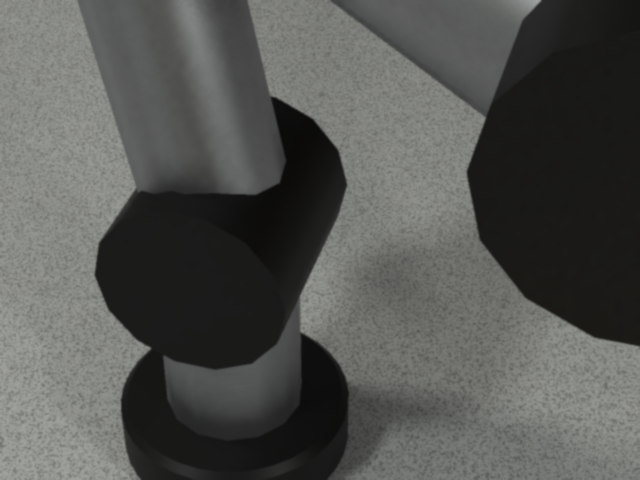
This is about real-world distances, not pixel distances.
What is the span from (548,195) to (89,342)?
54.4cm

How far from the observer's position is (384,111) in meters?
1.044

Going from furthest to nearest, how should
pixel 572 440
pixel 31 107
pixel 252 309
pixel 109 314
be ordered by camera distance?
pixel 31 107 → pixel 109 314 → pixel 572 440 → pixel 252 309

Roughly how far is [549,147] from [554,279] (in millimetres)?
41

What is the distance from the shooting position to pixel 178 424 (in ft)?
2.450

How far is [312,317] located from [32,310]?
6.93 inches

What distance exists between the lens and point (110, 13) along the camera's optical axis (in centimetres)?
58.9

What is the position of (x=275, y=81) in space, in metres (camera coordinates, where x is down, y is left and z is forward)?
(-0.123, 0.035, 1.077)

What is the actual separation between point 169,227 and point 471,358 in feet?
0.888

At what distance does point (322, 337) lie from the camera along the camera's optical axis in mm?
851

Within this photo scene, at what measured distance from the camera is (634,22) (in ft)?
1.034

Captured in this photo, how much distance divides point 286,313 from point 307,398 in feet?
0.408

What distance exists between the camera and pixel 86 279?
2.932ft

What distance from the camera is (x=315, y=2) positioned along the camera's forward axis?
3.848 ft

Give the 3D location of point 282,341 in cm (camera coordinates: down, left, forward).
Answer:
(5.2, 1.9, 70.9)

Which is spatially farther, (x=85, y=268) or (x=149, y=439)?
(x=85, y=268)

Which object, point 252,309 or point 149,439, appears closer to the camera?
point 252,309

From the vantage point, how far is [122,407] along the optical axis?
76.1 centimetres

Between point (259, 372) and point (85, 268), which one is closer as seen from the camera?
point (259, 372)

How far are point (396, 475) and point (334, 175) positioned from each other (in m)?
0.177

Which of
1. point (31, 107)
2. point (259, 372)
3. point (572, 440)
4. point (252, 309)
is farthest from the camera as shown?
point (31, 107)

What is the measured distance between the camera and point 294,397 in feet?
2.457

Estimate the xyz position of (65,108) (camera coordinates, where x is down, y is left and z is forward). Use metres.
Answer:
(-0.099, 0.192, 1.048)
